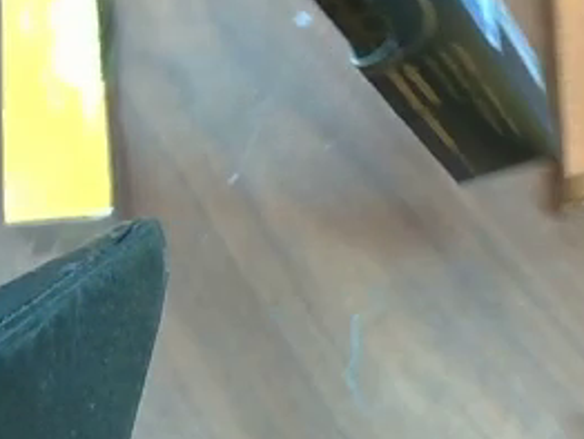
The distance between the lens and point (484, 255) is 41 cm.
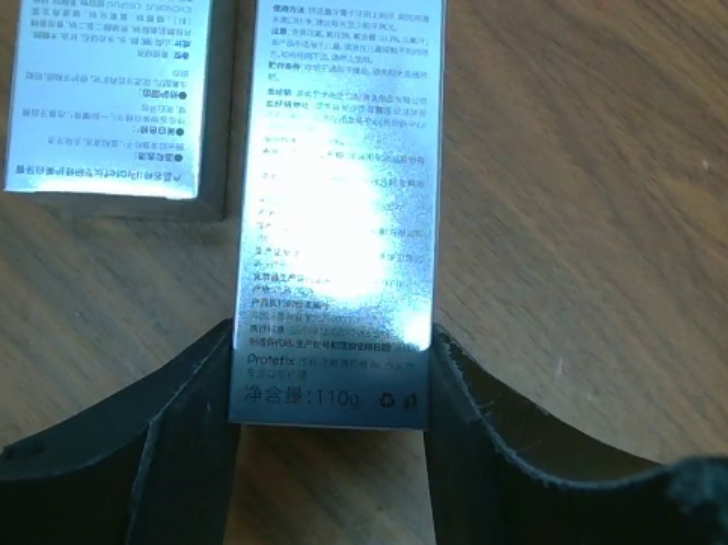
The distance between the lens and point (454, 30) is 18 cm.
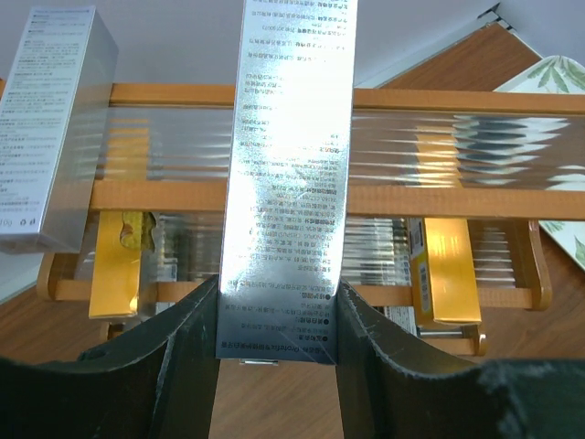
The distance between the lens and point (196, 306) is 10 cm.
